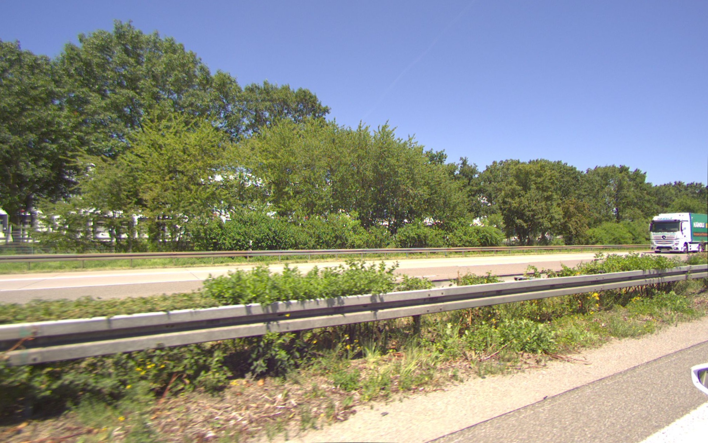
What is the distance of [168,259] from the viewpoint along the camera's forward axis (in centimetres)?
2185

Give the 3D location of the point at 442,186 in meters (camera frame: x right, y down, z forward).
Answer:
(8.42, -3.53, 35.61)

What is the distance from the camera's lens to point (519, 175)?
40232 millimetres

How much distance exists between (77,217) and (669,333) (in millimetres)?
30608

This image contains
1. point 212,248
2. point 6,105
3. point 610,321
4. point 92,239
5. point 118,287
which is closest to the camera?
point 610,321

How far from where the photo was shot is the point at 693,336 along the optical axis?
5153 mm

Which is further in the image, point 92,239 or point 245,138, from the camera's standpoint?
point 245,138

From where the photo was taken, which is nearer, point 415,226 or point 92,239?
point 92,239

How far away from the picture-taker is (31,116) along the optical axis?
26781 mm

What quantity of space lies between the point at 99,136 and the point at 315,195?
16.2 meters

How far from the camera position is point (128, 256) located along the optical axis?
21.2 meters

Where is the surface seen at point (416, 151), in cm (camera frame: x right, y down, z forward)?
(569, -667, 3460)

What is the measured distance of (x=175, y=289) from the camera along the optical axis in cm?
953

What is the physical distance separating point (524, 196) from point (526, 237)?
458 cm

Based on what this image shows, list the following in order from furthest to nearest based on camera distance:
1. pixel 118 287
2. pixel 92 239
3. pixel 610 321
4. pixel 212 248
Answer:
pixel 92 239, pixel 212 248, pixel 118 287, pixel 610 321

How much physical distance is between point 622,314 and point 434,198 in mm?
29518

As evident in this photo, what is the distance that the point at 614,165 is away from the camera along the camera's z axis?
77.8 meters

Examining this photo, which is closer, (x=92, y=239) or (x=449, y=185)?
(x=92, y=239)

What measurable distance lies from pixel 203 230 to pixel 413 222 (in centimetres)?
1713

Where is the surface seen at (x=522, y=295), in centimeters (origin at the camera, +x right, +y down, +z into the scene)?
(254, 104, 557)

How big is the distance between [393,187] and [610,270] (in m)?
25.2

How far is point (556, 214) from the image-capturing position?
40.4 m

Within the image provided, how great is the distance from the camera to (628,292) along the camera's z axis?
790cm
